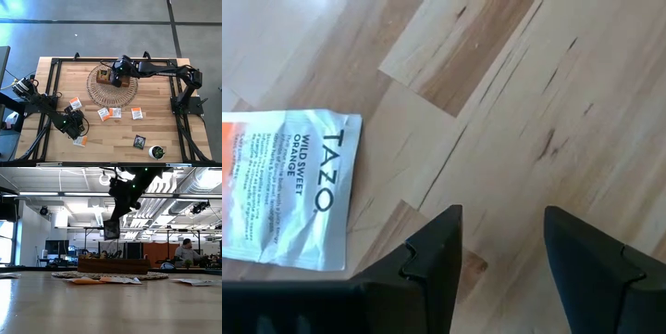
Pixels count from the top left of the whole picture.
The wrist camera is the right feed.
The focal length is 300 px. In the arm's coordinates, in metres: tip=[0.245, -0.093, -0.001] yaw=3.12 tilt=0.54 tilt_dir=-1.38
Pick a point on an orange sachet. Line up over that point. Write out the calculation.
Orange sachet: at (271, 189)
Where the gripper would land: (509, 222)
Gap right in the picture ≈ -0.100 m
Gap up in the picture ≈ 0.014 m
Picture right, in the arm's axes = (cos(yaw), sin(yaw)) = (cos(3.12), sin(3.12)) = (-1.000, 0.022)
Picture up, in the arm's axes = (-sin(yaw), cos(yaw)) = (-0.022, -1.000)
Move = gap right × picture right + gap up × picture up = -0.100 × (-1.000, 0.022) + 0.014 × (-0.022, -1.000) = (0.100, -0.016) m
Target = tip + move = (0.245, -0.093) + (0.100, -0.016) = (0.345, -0.109) m
Length of the move = √(0.100² + (-0.016)²) = 0.101 m
Lined up before moving (within 0.02 m)? 0.101 ≥ 0.02, so no
